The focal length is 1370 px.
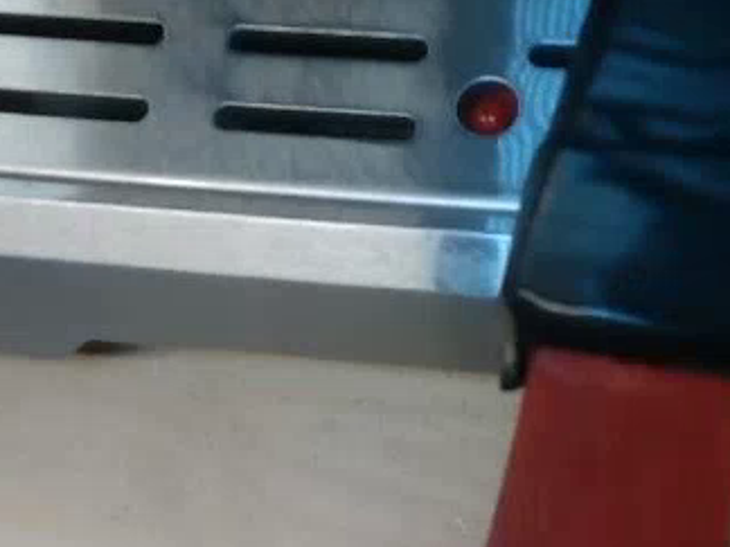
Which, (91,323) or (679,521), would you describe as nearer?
(679,521)

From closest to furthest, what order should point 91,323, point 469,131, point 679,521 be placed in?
1. point 679,521
2. point 469,131
3. point 91,323

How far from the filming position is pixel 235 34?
0.26m

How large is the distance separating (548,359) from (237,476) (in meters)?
0.17

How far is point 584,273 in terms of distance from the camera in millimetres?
116

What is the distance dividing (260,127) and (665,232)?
0.465ft

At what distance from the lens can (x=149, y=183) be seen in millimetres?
249

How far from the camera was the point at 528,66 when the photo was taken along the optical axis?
0.25 meters

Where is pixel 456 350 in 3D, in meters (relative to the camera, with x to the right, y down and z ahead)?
(0.017, 0.014, 0.254)

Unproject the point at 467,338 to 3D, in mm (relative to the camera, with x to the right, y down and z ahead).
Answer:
(19, 12, 250)

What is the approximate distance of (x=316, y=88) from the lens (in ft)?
0.82

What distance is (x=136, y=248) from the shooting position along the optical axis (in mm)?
248

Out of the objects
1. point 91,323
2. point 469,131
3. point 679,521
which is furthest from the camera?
point 91,323

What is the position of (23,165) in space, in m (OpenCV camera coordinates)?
(-0.061, -0.019, 0.254)

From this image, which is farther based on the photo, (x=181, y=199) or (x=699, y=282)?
(x=181, y=199)

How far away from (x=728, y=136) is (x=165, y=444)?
19.2 cm

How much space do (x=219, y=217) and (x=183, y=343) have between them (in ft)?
0.11

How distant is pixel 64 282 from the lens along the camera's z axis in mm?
256

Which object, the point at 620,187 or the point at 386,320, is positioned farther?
the point at 386,320

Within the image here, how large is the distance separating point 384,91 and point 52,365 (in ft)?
0.34

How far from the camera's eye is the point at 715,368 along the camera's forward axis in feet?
0.38

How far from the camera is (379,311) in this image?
0.25 metres

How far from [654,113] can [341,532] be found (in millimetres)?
172
